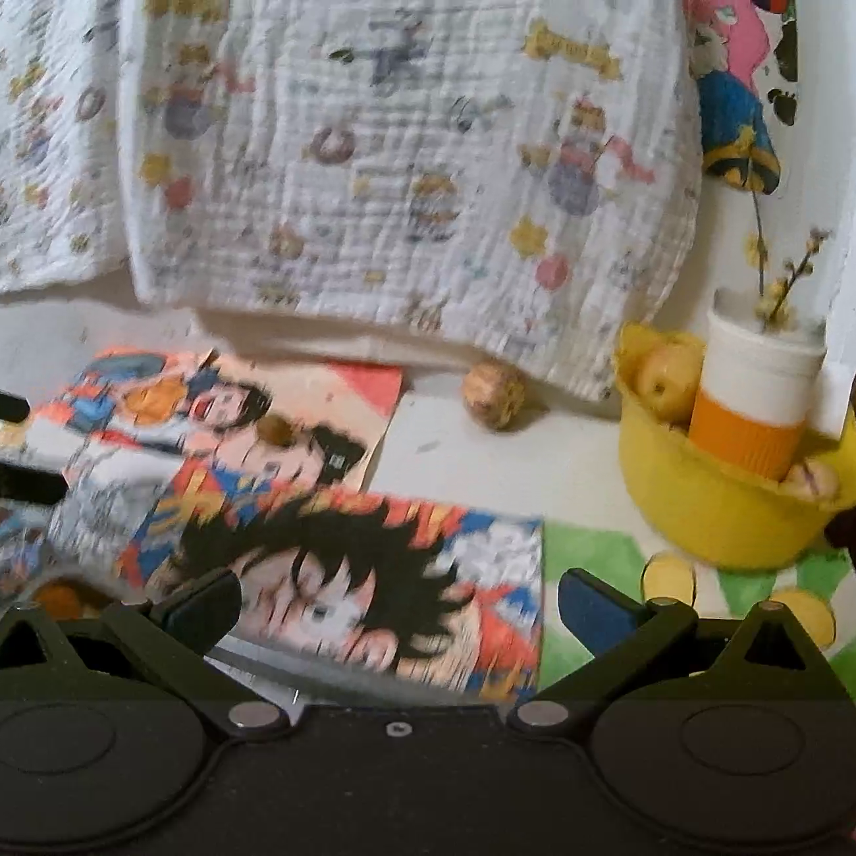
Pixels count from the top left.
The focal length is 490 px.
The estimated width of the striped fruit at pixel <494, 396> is 2.2 in.
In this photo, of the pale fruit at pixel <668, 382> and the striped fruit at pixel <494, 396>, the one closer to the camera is the pale fruit.
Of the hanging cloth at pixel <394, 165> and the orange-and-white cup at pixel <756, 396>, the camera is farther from the hanging cloth.
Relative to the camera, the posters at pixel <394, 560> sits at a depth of 11.4 in.
